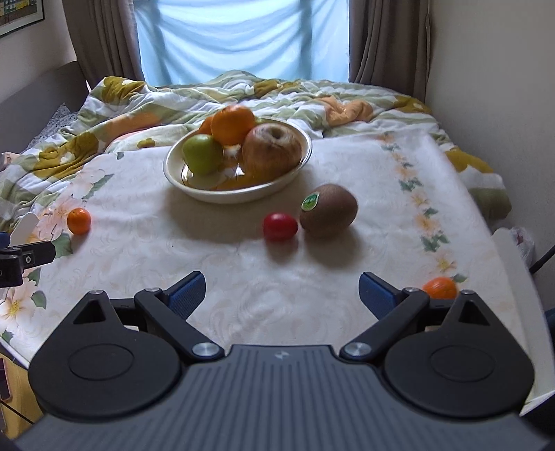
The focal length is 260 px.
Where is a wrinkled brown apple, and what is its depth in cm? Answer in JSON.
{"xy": [270, 151], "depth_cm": 26.8}
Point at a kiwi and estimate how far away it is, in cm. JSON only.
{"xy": [328, 210], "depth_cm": 23.5}
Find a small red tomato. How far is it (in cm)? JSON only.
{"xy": [278, 226], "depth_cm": 24.4}
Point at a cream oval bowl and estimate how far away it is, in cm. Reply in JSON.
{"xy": [174, 165], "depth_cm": 32.4}
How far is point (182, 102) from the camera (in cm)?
88.9
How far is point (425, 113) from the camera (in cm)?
90.8
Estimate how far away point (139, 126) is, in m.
0.838
